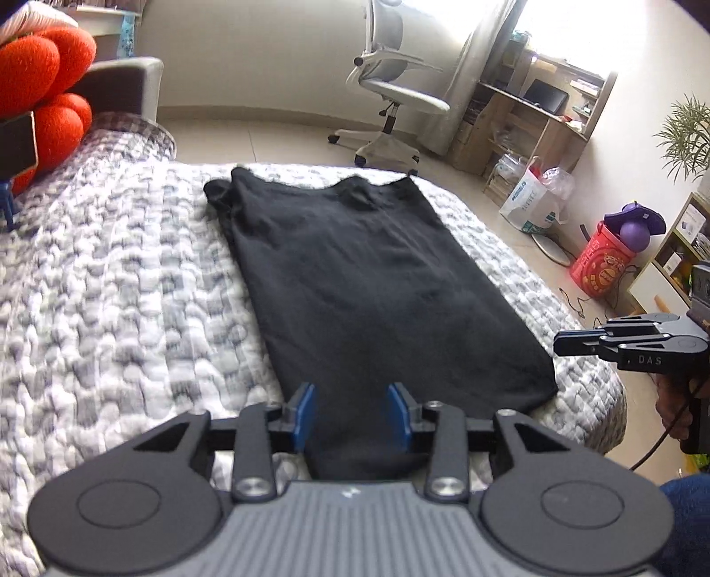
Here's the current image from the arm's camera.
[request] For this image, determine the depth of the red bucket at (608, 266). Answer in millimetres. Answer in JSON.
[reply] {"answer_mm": 1303}
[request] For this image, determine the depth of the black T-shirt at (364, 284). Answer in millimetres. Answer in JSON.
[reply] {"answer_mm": 275}
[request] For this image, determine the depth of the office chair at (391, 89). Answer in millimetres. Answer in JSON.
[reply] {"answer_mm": 1407}
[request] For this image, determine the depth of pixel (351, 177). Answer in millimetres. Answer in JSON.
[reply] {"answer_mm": 381}
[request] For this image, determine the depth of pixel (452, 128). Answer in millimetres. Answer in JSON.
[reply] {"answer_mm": 2066}
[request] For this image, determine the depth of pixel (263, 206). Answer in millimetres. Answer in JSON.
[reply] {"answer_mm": 303}
